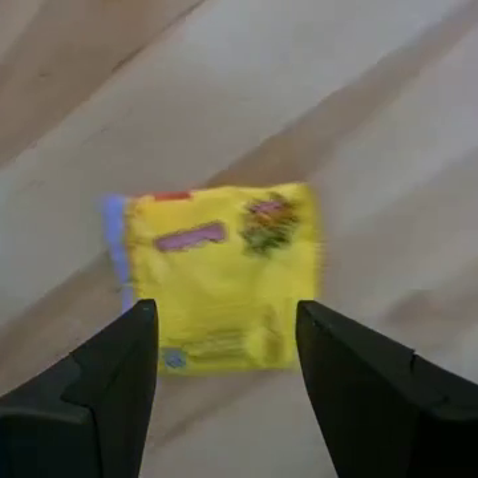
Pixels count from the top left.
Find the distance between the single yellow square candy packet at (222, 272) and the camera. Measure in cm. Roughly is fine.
About 16 cm

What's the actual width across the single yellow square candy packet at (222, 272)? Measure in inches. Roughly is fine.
About 3 in

